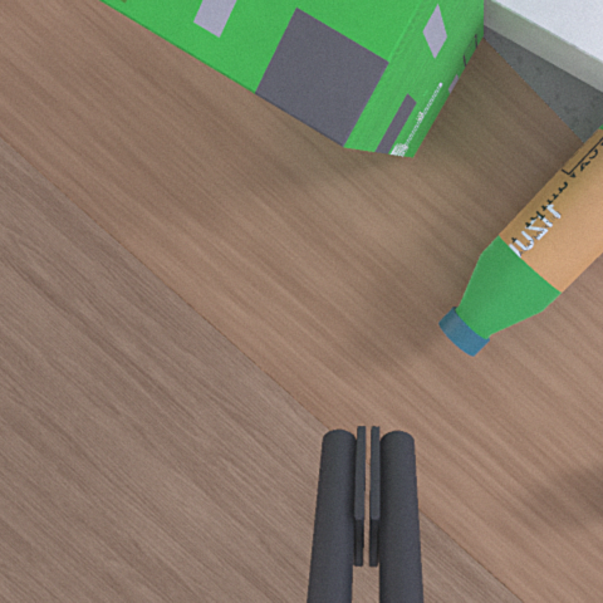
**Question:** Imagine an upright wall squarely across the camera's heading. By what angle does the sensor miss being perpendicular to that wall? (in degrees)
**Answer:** 20°

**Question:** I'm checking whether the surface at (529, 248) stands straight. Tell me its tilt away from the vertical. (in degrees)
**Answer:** 67°

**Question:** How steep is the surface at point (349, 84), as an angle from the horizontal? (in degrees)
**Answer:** 0°

